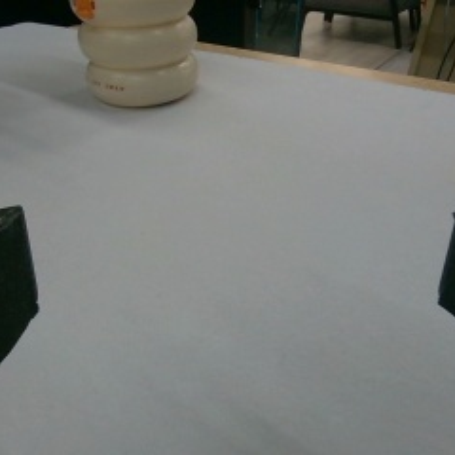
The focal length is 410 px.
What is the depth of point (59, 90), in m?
0.407
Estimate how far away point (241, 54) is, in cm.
54.8
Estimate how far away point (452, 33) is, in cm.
128.3
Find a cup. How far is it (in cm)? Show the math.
Position in the image: (139, 57)
Opposite edges: (84, 54), (192, 54)
Span in the image = 192 − 84 = 108 px
Actual span ≈ 9.1 cm
Distance = focal length × actual span / span in the image = 410 × 9.1 / 108 = 34.5 cm
